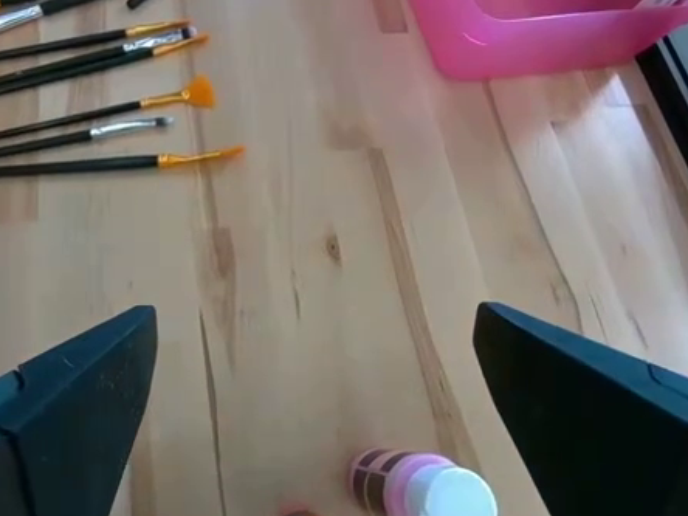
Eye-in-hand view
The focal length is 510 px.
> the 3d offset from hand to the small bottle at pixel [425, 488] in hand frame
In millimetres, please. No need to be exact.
Right 41 millimeters, down 89 millimeters and forward 41 millimeters.
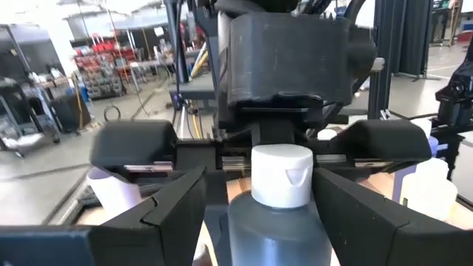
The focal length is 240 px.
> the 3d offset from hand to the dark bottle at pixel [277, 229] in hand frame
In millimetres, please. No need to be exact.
Right 5 millimeters, down 11 millimeters and back 21 millimeters.
